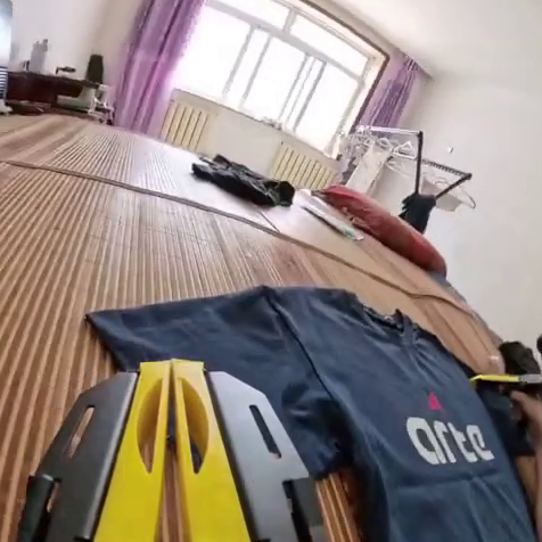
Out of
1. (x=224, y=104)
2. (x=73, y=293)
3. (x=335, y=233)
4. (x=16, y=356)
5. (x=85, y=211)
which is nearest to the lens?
(x=16, y=356)

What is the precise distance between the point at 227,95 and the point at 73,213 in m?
3.913

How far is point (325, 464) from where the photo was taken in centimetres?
24.8

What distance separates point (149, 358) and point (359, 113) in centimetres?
471.3

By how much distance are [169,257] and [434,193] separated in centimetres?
338.4

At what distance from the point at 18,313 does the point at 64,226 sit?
0.627 ft

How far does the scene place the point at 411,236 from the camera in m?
1.623

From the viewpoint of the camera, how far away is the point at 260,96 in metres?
3.866

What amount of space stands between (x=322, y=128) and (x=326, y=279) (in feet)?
13.507

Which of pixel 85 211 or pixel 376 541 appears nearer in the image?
pixel 376 541

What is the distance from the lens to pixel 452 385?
57.0cm

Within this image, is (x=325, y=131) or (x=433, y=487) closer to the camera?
(x=433, y=487)

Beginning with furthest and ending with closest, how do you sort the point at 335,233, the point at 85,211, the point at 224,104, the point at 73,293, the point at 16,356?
the point at 224,104
the point at 335,233
the point at 85,211
the point at 73,293
the point at 16,356

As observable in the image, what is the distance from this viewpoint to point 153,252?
41.5cm

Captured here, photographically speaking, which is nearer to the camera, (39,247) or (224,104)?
(39,247)

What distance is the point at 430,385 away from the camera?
0.507 meters

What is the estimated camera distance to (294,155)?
13.883 feet

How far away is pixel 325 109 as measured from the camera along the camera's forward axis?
13.611 feet

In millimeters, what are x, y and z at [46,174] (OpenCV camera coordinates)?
(-393, -207, 500)

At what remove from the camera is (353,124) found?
13.842 ft

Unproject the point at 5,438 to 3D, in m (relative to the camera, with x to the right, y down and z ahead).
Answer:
(-0.159, 0.096, 0.129)

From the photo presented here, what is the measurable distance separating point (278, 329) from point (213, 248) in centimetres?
18.9

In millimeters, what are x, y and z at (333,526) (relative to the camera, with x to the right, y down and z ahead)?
(66, 195, 208)
